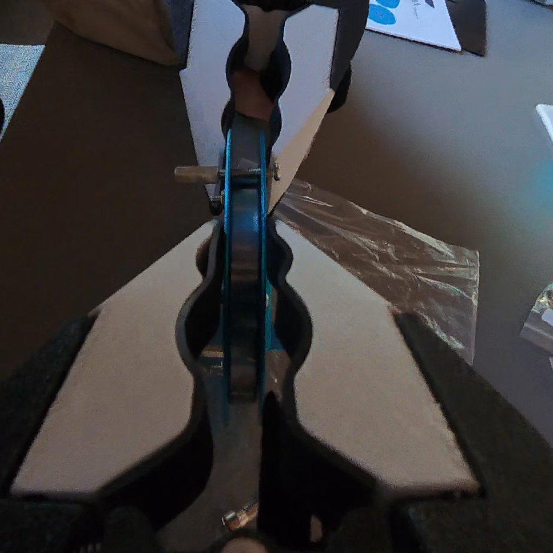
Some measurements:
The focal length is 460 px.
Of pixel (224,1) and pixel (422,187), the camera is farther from pixel (422,187).
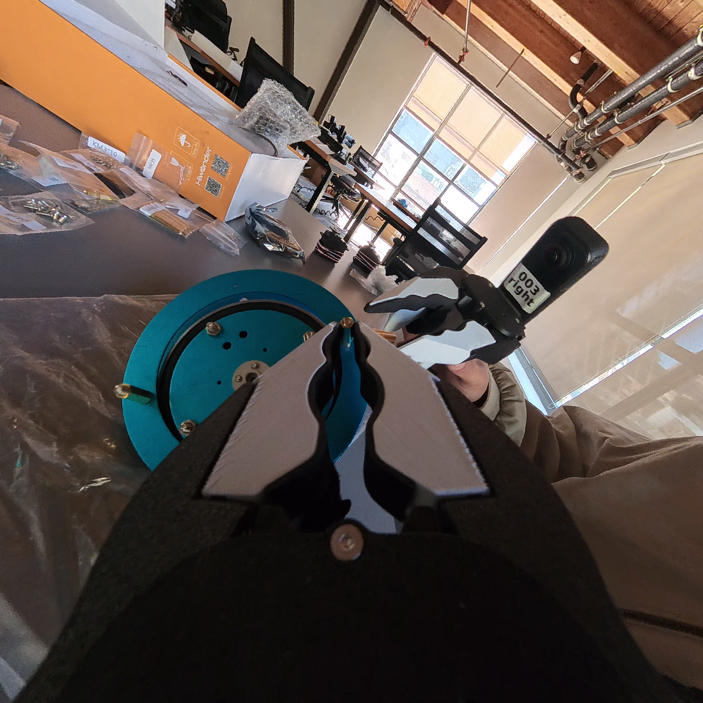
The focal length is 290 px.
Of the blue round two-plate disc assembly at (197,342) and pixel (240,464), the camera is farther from the blue round two-plate disc assembly at (197,342).
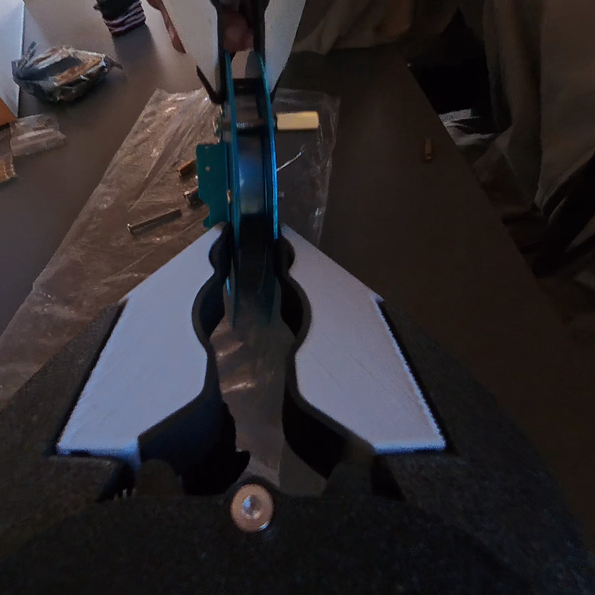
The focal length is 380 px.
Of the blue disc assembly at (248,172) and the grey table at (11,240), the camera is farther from the grey table.
